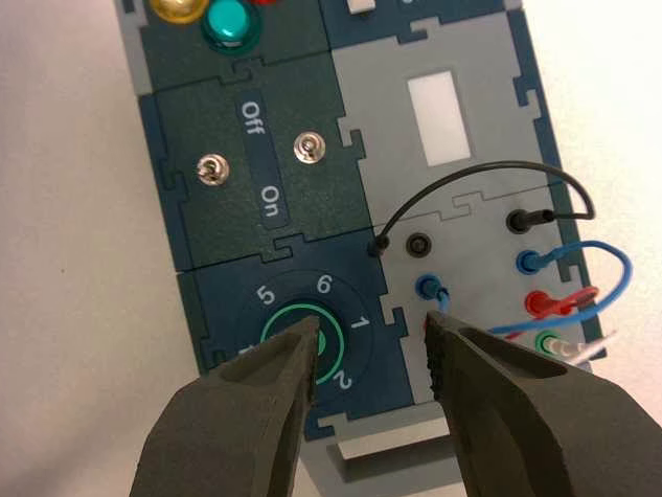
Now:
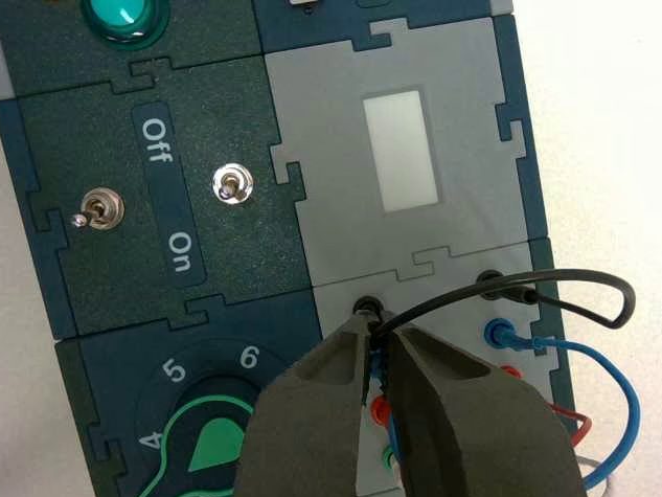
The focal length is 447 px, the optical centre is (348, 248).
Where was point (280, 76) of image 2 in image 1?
[343, 66]
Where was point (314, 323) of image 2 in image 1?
[374, 256]
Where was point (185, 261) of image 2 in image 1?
[274, 208]
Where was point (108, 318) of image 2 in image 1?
[216, 254]
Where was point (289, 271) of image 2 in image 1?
[354, 214]
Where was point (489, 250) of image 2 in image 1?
[516, 193]
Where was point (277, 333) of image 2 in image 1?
[346, 264]
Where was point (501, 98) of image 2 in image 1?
[517, 73]
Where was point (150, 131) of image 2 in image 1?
[247, 111]
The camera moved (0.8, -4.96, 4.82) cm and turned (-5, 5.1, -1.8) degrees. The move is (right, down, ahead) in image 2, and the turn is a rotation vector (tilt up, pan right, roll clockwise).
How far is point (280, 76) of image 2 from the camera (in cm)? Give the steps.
Match in image 1: (343, 66)
Lens distortion: small
Without the rotation = (343, 66) rotated by (5, -5.1, 1.8) degrees = (309, 17)
Disparity in y = 17 - 76 = -59 px
Pixels from centre = 17 - 248 = -231 px
Depth = (focal length * move down - pixels from centre * move ahead) / disparity = (447 * (-4.96) - (-231) * 4.82) / (-59) = (-2217.12 - (-1113.42)) / (-59) = -1103.7 / (-59) = 18.7 cm
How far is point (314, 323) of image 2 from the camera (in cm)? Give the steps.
Match in image 1: (374, 256)
Lens distortion: small
Without the rotation = (374, 256) rotated by (5, -5.1, 1.8) degrees = (335, 217)
Disparity in y = 217 - 323 = -106 px
Pixels from centre = 217 - 248 = -31 px
Depth = (focal length * move down - pixels from centre * move ahead) / disparity = (447 * (-4.96) - (-31) * 4.82) / (-106) = (-2217.12 - (-149.42)) / (-106) = -2067.7 / (-106) = 19.5 cm
